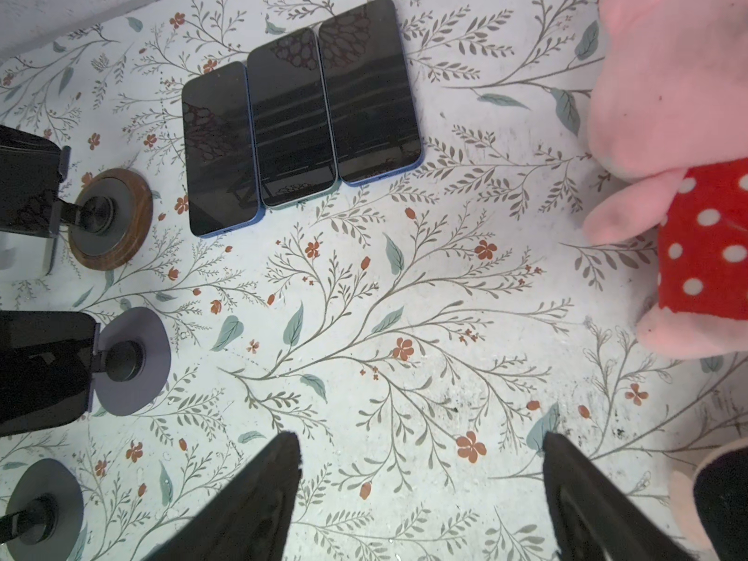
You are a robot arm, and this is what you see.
If grasping right here misses the phone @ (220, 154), was the gripper too far to the right or left in the camera view?
Answer:
Right
If you nudge a selection box from the pink plush toy to the phone on this image using arrow keys, do you press right or left?
Answer:
Left
Suppose a robot drags the pink plush toy a little to the left. Relative to the image, is that away from the centre or toward the centre?
Answer:
Toward the centre
If a radar at the camera scanned the scene, which of the phone or the pink plush toy would give the shorter echo delay?
Answer:
The pink plush toy
